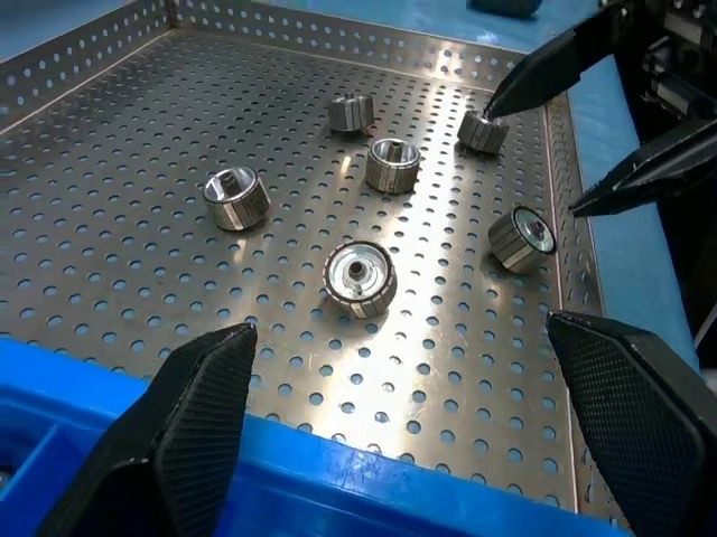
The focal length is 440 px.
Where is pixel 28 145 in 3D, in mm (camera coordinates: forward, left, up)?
(296, 226, 86)

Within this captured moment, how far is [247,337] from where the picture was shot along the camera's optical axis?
0.331ft

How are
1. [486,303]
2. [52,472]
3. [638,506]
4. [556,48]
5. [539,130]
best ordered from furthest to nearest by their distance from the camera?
[539,130]
[486,303]
[556,48]
[52,472]
[638,506]

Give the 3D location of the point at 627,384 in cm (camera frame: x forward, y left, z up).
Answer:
(7.4, -4.6, -1.9)

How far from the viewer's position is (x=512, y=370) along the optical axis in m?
0.219

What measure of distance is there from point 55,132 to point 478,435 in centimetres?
33.7

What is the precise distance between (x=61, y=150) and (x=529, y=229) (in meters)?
0.308

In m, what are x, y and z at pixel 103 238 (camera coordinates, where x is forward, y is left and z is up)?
(0.249, 0.146, 0.019)

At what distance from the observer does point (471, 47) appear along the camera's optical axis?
1.297ft

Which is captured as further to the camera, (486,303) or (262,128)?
(262,128)

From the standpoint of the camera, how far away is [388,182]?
11.68 inches

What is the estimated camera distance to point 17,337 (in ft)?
0.667

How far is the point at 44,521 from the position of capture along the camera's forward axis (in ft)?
0.181

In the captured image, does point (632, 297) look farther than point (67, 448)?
Yes

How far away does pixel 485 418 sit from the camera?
0.202 m

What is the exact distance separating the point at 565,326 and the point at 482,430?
11.6 centimetres

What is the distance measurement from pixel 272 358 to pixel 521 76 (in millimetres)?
184

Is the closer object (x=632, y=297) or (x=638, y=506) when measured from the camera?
(x=638, y=506)

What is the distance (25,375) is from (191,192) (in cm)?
17.6

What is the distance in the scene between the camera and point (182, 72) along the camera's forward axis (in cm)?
38.5

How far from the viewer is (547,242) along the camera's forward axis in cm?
25.2

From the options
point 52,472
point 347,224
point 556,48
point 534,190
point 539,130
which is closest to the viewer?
point 52,472

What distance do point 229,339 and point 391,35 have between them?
396 mm
